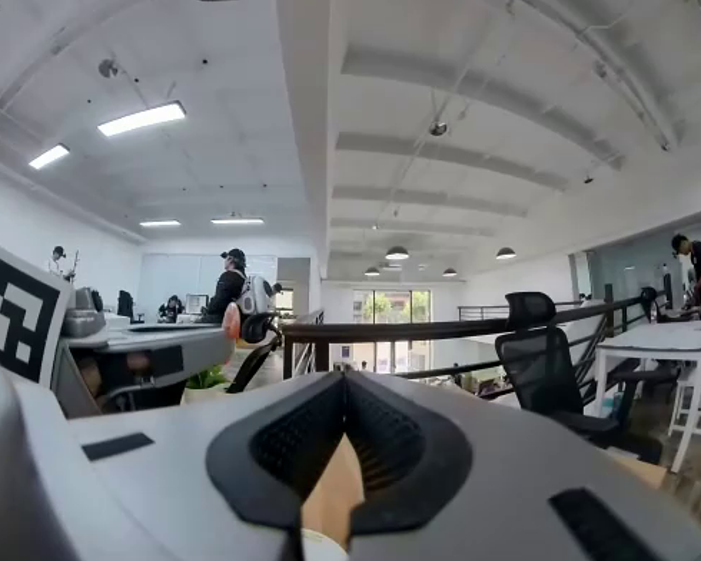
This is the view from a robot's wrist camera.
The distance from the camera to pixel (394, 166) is 368 cm.
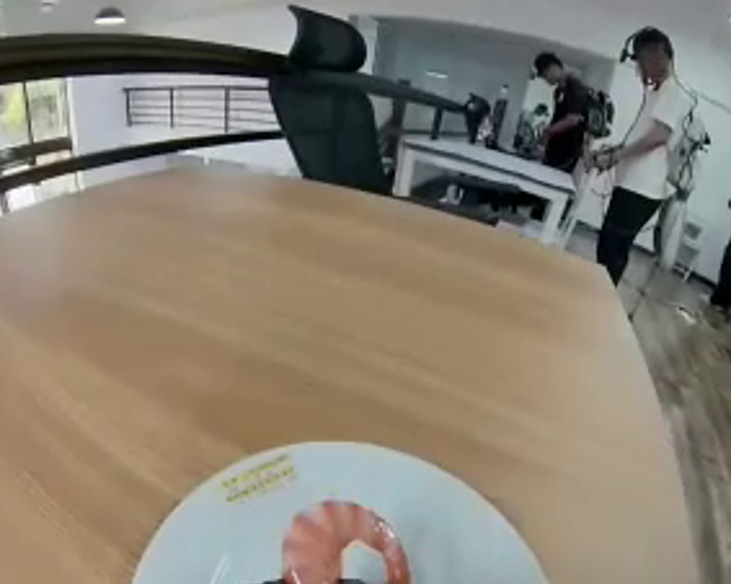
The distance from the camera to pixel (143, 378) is 20 cm.
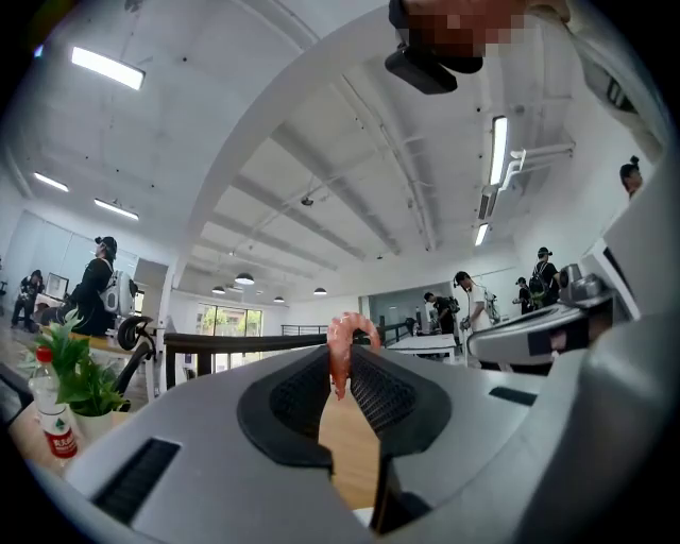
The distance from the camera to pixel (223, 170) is 94 cm.
